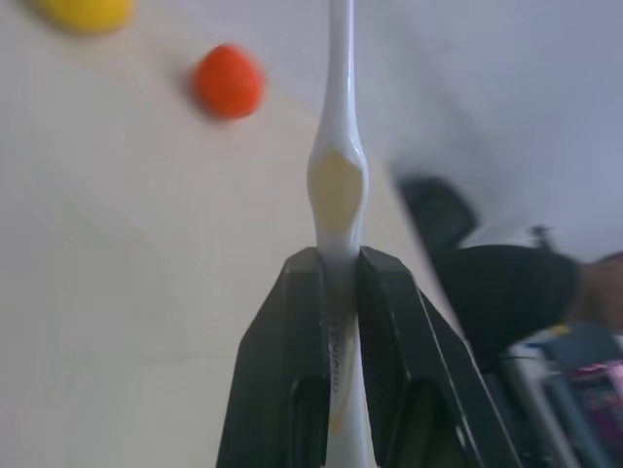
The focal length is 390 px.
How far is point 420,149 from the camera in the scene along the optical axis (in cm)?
86.7

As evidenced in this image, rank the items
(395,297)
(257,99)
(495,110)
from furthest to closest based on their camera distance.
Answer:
(495,110) → (257,99) → (395,297)

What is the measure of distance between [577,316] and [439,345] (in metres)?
0.979

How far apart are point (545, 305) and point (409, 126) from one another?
502mm

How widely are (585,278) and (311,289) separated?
981 mm

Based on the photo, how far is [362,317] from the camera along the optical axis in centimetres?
8.4

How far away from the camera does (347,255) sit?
0.288 feet

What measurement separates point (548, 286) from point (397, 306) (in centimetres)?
94.1

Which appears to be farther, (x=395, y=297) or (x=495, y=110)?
(x=495, y=110)

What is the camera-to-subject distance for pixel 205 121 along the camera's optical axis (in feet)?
1.274

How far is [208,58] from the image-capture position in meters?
0.369

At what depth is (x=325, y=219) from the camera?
0.087m

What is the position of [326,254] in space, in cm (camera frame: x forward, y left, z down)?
(8.8, -0.3, 0.4)

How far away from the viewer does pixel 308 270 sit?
0.078 metres

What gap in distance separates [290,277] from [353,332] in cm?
2.8

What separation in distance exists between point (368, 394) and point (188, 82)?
396mm

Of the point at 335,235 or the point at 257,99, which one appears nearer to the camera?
the point at 335,235

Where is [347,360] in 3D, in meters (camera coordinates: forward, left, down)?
(0.094, -0.009, 0.031)

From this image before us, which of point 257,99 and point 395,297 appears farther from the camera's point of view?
point 257,99

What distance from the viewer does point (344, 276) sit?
0.089m

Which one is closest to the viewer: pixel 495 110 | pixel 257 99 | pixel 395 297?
pixel 395 297

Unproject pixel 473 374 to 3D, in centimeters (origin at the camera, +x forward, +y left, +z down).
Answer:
(6.0, -2.6, 2.2)

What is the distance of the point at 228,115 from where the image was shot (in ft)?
1.280
